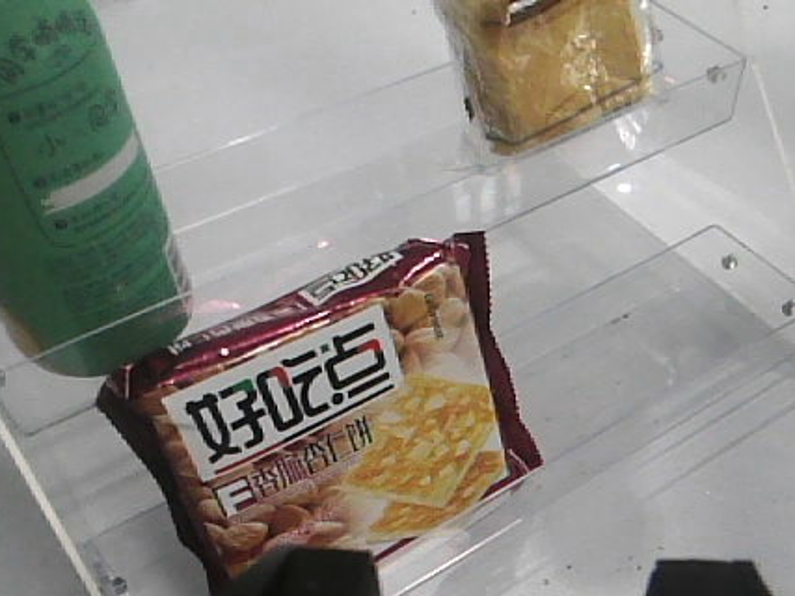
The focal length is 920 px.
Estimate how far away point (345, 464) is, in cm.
33.6
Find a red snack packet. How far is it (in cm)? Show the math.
Location: (343, 418)
Opposite edges: (168, 498), (498, 351)
Apparent span = √((498 - 168)² + (498 - 351)²) = 361 px
Real span ≈ 13.3 cm
Depth = focal length · real span / apparent span = 920 · 13.3 / 361 = 33.9 cm
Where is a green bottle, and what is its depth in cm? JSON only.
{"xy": [38, 181], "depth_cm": 26.7}
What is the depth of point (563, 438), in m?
0.436
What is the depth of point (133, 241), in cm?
30.1
